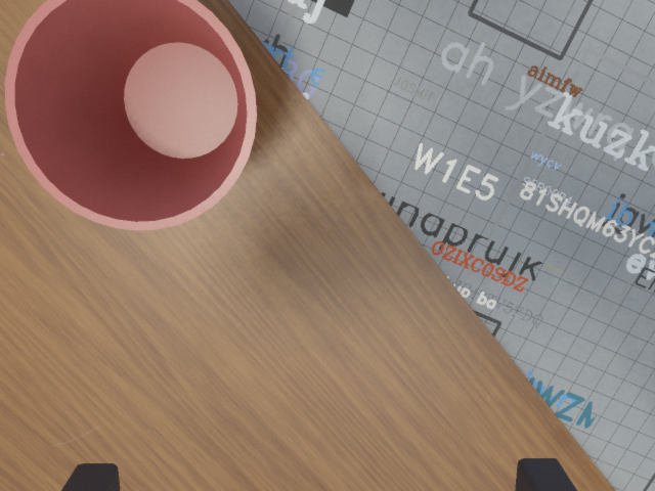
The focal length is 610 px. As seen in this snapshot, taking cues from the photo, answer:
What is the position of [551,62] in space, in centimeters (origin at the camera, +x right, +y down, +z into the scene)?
(9.8, -8.0, 26.6)

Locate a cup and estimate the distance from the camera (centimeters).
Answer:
[131,108], 26.0 centimeters

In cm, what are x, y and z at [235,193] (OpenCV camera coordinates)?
(-4.2, -2.3, 27.5)

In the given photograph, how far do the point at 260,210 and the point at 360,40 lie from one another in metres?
0.09

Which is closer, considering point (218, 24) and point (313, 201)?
point (218, 24)

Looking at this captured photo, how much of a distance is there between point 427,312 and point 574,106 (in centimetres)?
11.5

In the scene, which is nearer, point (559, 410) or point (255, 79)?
point (255, 79)

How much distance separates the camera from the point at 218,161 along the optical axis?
0.772ft

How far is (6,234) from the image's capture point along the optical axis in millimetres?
277

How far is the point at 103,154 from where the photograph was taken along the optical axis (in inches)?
9.07

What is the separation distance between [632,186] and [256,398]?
206 millimetres

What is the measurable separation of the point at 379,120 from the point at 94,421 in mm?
203

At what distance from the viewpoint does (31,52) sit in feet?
0.61

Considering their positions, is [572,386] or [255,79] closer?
[255,79]

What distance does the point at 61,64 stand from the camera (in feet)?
0.68

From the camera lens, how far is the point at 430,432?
30.9 cm

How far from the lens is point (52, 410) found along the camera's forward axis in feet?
0.99

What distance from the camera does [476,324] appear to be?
294 millimetres
